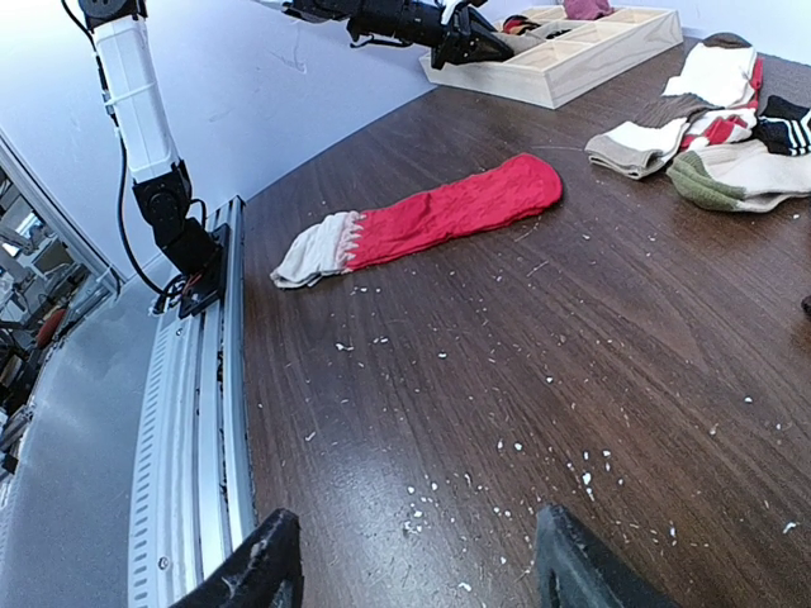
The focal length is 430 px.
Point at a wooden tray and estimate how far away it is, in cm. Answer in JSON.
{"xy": [553, 72], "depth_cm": 41.3}
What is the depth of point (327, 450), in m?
0.26
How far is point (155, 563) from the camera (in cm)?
23.5
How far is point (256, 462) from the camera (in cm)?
27.1
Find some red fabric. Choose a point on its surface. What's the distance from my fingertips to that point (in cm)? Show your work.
Where the fingertips would meet: pixel (417, 532), depth ≈ 9.2 cm
Red fabric: pixel (516, 190), depth ≈ 33.7 cm
Ahead = object depth - fingertip depth = 33.7 - 9.2 = 24.5 cm
Right of the fingertips ≈ 8.4 cm
Down from the fingertips ≈ -14.5 cm
Straight-line distance = √(ahead² + right² + down²) = √(24.5² + 8.4² + (-14.5)²) = 29.7 cm
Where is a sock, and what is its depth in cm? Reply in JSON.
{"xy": [733, 176], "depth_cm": 23.5}
